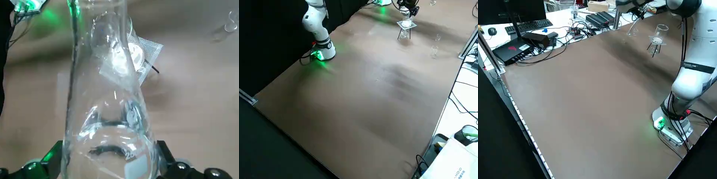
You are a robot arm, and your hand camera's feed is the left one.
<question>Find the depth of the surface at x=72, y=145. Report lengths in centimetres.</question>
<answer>15.0 cm</answer>
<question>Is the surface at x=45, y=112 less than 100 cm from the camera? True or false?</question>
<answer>true</answer>
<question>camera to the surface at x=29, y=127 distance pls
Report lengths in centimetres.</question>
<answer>61.1 cm</answer>
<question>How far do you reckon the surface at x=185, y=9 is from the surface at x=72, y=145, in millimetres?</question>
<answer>530 mm</answer>
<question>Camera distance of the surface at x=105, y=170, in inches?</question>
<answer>5.4 in</answer>
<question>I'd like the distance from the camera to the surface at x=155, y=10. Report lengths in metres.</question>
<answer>0.527 m</answer>
